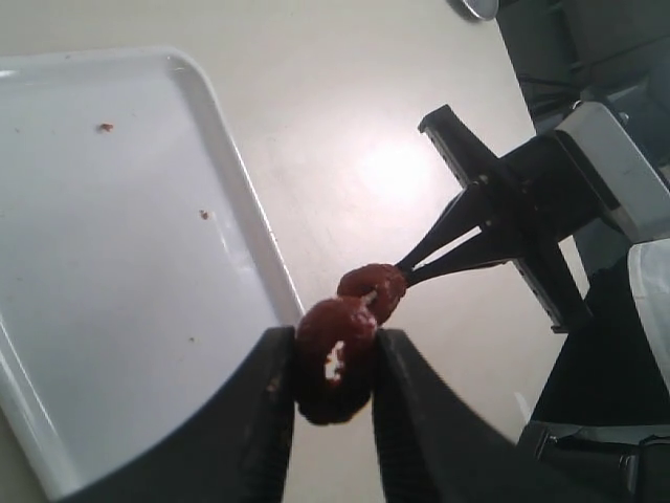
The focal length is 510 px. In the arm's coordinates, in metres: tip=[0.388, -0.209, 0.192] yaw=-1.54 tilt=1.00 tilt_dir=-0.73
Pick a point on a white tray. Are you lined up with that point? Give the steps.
White tray: at (136, 299)
Spot straight below the gripper: (340, 365)
Offset right in the image ≈ 0.051 m, ignoring height (the point only appears left of the landing spot because of the viewpoint)
Offset up in the image ≈ 0.043 m
Image right, in the arm's axes = (cos(yaw), sin(yaw)) = (cos(-1.54), sin(-1.54)) = (0.031, -1.000)
Image up, in the arm's axes = (-sin(yaw), cos(yaw)) = (1.000, 0.031)
Move = offset right × image right + offset up × image up = 0.051 × (0.031, -1.000) + 0.043 × (1.000, 0.031) = (0.045, -0.050) m
New position = tip + move = (0.388, -0.209) + (0.045, -0.050) = (0.433, -0.259) m
Distance to move = √(0.045² + (-0.050)²) = 0.067 m
Lined up (within 0.02 m)? 0.067 ≥ 0.02, so no
